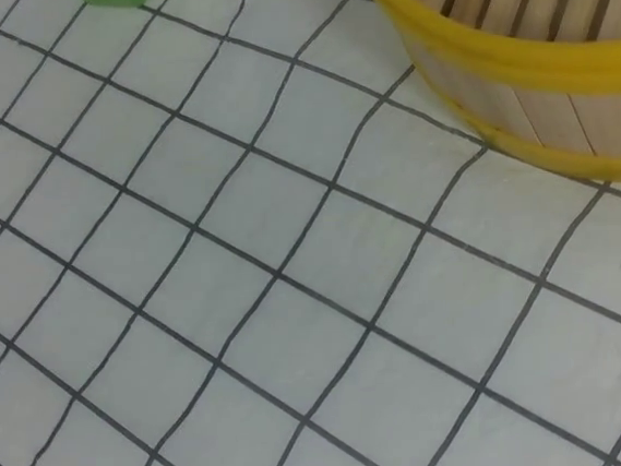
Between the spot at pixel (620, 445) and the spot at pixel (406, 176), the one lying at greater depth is the spot at pixel (406, 176).
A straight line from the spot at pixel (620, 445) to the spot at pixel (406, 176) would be 12.6 cm long.
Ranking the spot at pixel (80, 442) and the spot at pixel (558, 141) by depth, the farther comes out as the spot at pixel (80, 442).
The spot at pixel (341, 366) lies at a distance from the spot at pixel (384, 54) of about 12.8 cm.
